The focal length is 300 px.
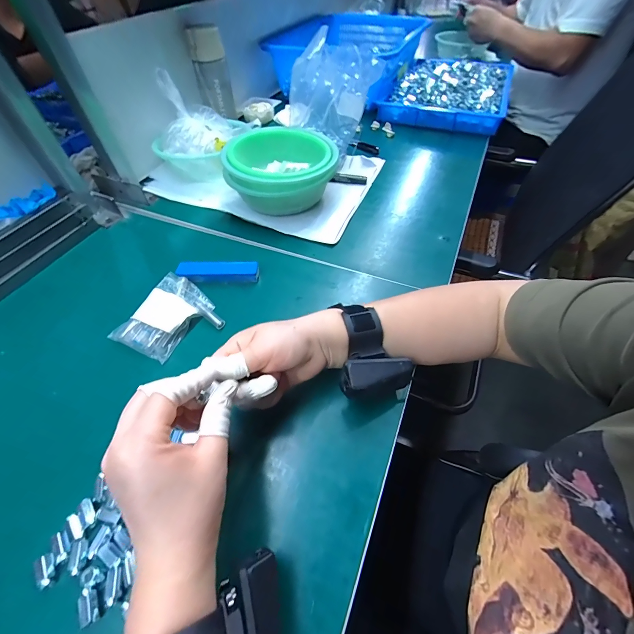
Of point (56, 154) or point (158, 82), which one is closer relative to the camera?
point (56, 154)

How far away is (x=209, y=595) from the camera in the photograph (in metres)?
0.169

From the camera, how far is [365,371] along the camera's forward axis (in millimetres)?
279

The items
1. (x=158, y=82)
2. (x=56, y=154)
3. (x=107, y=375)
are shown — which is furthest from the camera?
(x=158, y=82)

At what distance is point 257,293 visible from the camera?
421 millimetres

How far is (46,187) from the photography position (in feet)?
1.565

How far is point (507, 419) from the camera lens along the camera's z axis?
1021mm

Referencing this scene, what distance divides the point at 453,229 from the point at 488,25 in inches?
34.98

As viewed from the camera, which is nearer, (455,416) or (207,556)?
(207,556)

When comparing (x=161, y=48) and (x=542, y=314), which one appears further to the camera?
(x=161, y=48)

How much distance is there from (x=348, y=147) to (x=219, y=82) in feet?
0.980

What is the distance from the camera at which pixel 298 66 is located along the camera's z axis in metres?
0.525

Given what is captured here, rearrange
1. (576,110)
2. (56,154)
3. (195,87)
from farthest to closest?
(576,110)
(195,87)
(56,154)

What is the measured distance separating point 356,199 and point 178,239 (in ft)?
1.032

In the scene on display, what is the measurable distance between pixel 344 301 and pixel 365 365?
13.5cm

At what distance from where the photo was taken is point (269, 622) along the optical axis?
196 millimetres

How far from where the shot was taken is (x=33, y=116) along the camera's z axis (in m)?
0.420

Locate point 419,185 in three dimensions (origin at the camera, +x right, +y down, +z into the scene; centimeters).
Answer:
(19.4, -24.8, 57.5)

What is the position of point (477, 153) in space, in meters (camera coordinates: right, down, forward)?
(0.356, -0.364, 0.677)

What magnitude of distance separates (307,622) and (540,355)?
0.933 feet

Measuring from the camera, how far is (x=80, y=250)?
49.2 cm

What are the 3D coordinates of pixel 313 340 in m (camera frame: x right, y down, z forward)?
(-0.003, 0.022, 0.280)

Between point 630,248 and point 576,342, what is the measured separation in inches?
48.20
